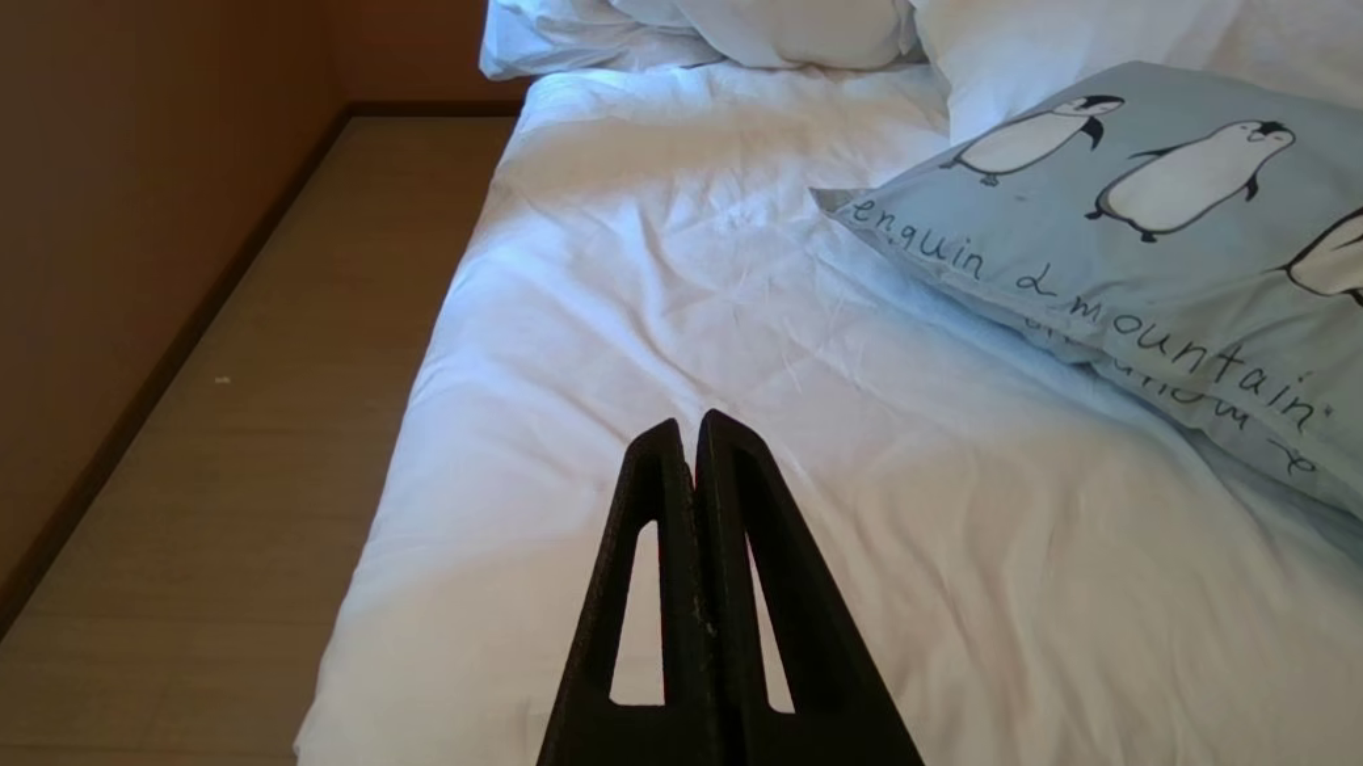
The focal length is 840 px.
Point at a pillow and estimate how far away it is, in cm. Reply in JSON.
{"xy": [1191, 248], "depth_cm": 52.0}
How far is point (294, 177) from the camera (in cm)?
214.1
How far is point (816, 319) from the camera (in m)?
0.676
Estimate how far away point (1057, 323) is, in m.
0.575
